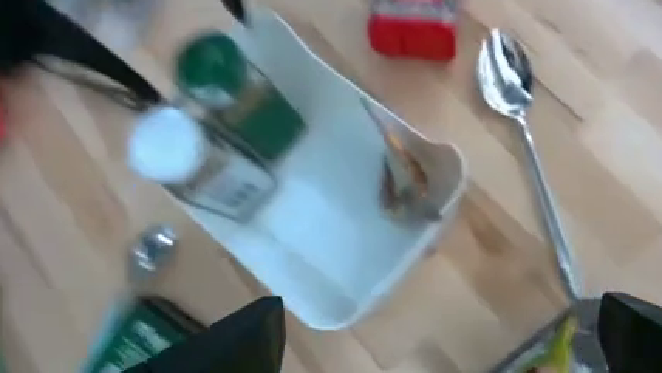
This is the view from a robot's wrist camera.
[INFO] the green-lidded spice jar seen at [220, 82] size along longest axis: 10.4 centimetres
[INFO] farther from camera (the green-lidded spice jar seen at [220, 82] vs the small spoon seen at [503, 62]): the small spoon
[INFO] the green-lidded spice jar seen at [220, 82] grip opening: 4.1 centimetres
